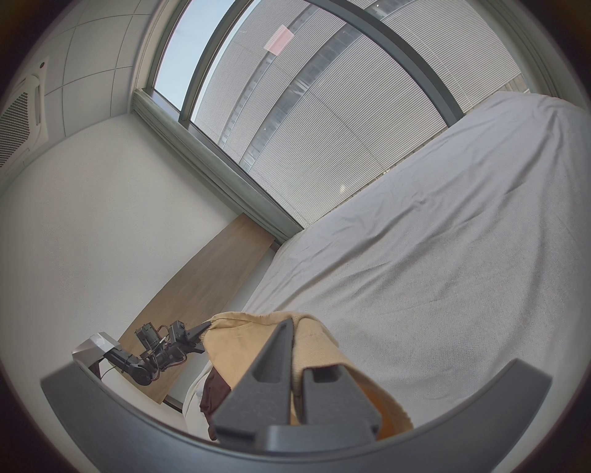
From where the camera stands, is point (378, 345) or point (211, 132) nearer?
point (378, 345)

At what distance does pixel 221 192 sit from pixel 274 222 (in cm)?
55.8

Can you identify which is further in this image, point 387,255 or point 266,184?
point 266,184

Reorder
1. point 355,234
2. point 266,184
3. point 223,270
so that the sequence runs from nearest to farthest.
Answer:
point 355,234 → point 223,270 → point 266,184

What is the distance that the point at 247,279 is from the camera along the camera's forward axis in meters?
1.184

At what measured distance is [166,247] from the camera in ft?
3.104

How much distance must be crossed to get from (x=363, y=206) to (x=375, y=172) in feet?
1.335

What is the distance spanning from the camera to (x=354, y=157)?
37.30 inches

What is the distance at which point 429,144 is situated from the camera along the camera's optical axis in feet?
1.913

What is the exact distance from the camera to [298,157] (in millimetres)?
1084

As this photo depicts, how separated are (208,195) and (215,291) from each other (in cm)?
89.3

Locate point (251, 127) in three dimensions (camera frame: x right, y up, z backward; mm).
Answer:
(-335, 847, -1062)

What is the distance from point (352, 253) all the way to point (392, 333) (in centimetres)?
31.0

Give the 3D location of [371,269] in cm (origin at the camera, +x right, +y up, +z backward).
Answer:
(20.1, -8.5, -39.8)

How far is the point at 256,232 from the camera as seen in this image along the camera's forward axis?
4.609 ft

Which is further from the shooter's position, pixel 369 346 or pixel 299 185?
pixel 299 185

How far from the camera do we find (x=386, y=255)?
0.386m

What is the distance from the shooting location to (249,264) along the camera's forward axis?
47.96 inches

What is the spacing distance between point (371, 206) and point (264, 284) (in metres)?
0.791

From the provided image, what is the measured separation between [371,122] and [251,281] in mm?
1374

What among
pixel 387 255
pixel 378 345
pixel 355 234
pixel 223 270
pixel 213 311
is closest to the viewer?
pixel 378 345

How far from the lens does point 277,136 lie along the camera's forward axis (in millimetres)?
1043

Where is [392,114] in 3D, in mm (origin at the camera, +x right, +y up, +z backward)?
(570, 720, -708)
